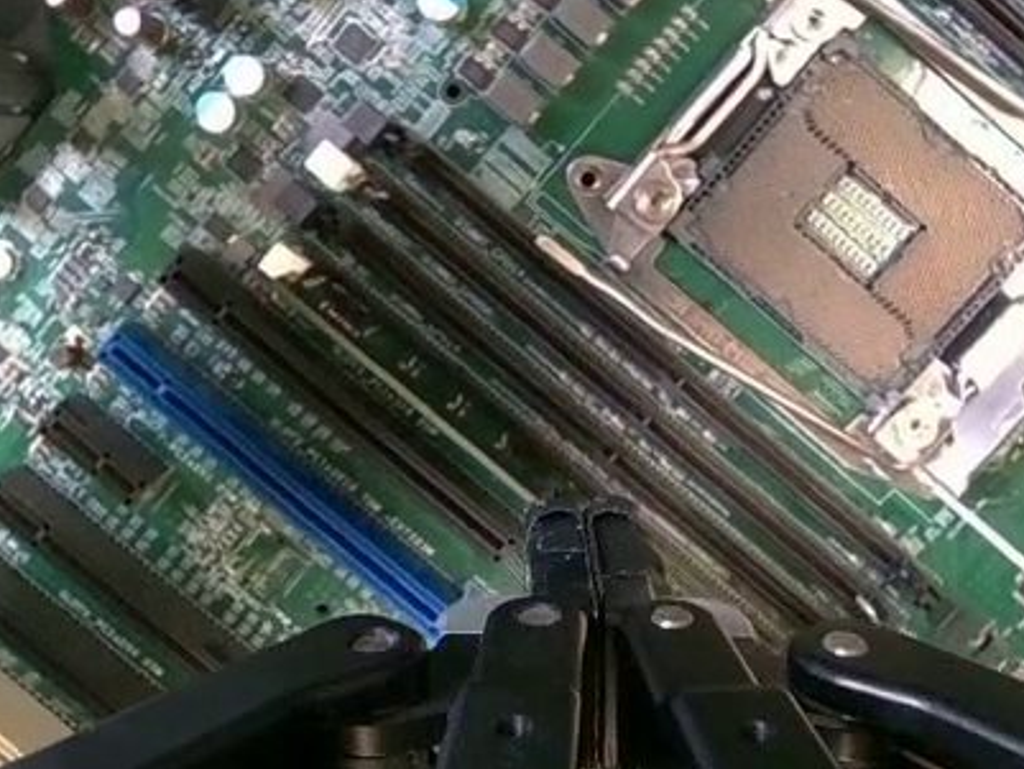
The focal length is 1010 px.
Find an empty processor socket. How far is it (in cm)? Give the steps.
Pixel: (864, 231)
Edge pixels: (749, 129), (967, 319)
Size in the image = sqrt((967 - 749)^2 + (319 - 129)^2) = 289 px
Real size ≈ 5.9 cm
Distance = focal length * real size / size in the image = 1010 * 5.9 / 289 = 20.6 cm
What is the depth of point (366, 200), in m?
0.196
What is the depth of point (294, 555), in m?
0.215
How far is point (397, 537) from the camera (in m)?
0.214
